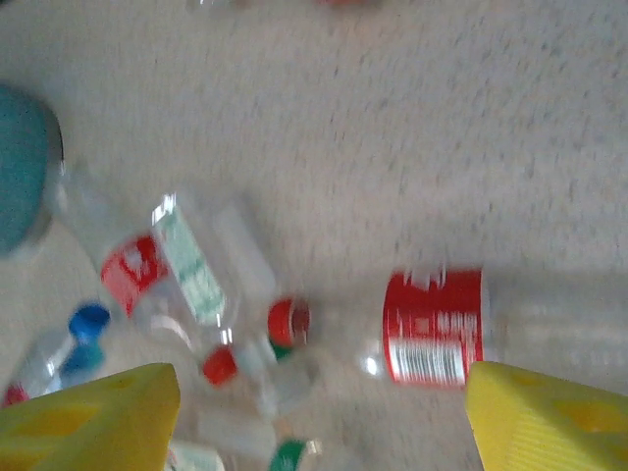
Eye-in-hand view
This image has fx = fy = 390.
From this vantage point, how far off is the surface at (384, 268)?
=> 25.2 cm
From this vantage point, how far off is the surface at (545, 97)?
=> 21.5 cm
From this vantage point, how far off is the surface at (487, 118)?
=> 22.9 cm
